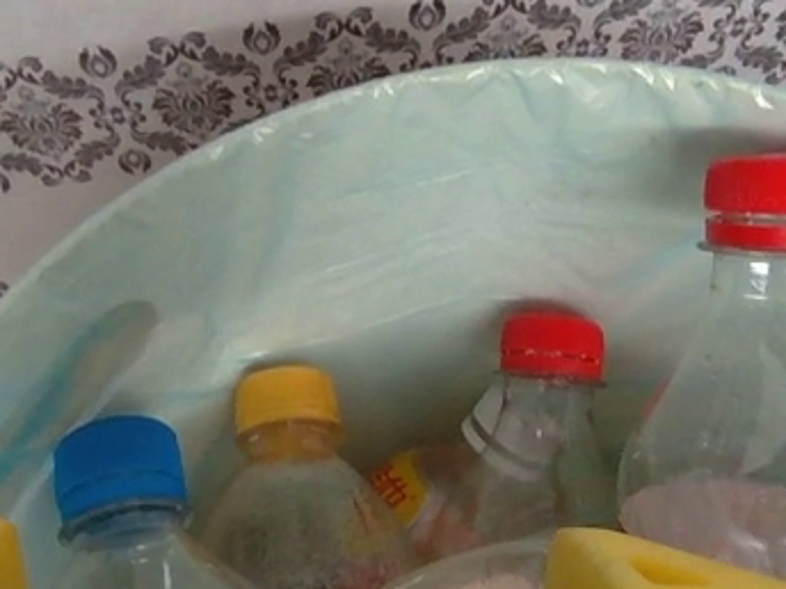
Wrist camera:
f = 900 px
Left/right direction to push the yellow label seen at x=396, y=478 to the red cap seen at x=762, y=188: right.
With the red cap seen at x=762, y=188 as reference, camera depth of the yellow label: farther.
